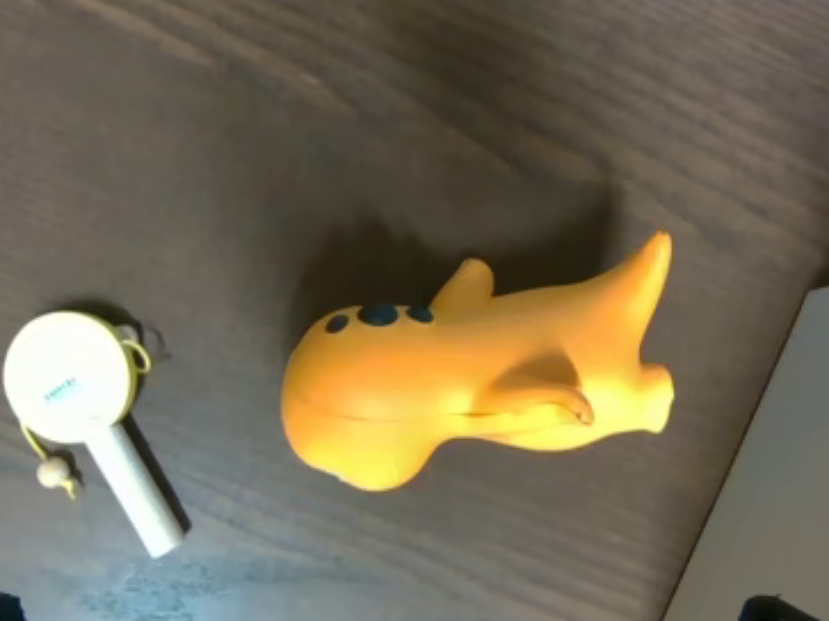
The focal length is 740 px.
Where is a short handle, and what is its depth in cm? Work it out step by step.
Position in the image: (113, 448)
Endpoints: (103, 433), (170, 549)
Span in pixels = sqrt((170 - 103)**2 + (549 - 433)**2) = 134 px
Actual span ~ 5.2 cm
Distance from the camera = focal length * actual span / span in pixels = 740 * 5.2 / 134 = 28.7 cm
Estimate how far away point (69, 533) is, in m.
0.293
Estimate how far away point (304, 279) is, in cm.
30.8
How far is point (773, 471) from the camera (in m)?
0.294
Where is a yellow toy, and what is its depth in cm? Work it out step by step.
Position in the image: (512, 371)
Endpoints: (281, 405), (645, 327)
Span in pixels = sqrt((645 - 281)**2 + (405 - 327)**2) = 372 px
Actual span ~ 13.1 cm
Distance from the camera = focal length * actual span / span in pixels = 740 * 13.1 / 372 = 26.1 cm
